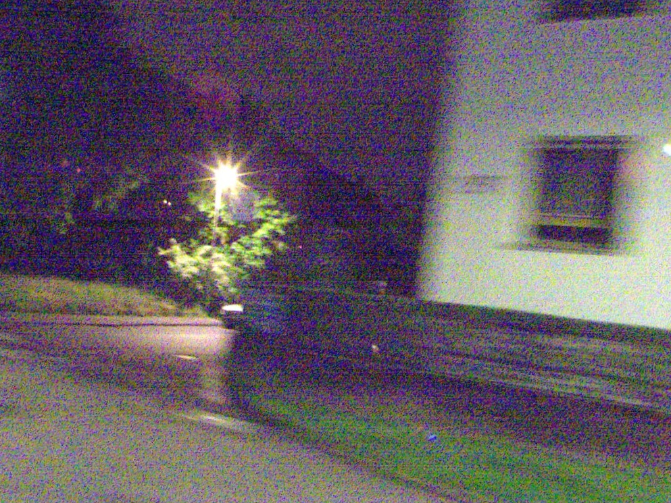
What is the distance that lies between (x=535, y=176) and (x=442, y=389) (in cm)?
339

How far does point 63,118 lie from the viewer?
21.5 metres

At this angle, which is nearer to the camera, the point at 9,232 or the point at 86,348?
the point at 86,348

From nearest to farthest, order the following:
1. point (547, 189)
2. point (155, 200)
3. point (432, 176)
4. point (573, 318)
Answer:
point (573, 318) → point (547, 189) → point (432, 176) → point (155, 200)

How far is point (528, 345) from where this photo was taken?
7.42 meters

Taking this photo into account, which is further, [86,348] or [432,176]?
[432,176]

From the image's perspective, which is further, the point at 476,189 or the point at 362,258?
the point at 362,258

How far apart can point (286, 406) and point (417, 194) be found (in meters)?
12.4

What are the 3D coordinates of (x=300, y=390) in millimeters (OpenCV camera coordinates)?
(-465, 1771, 8686)

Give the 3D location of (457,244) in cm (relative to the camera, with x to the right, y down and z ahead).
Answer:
(169, -8, 938)

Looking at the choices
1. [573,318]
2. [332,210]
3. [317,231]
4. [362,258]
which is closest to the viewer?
[573,318]

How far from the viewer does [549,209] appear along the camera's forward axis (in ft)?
30.7

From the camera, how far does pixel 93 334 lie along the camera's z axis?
56.9 ft

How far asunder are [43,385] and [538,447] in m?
6.38

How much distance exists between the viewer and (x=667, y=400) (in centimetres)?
694

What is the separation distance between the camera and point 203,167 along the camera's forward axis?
3407cm

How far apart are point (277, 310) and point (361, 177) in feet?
193

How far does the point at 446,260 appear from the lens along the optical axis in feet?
30.9

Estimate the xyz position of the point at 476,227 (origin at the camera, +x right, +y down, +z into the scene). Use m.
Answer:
(1.94, -0.32, 9.30)

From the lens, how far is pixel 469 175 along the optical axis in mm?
9392

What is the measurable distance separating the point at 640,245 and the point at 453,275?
238cm

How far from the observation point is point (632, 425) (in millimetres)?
6766

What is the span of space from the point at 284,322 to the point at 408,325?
2.04m
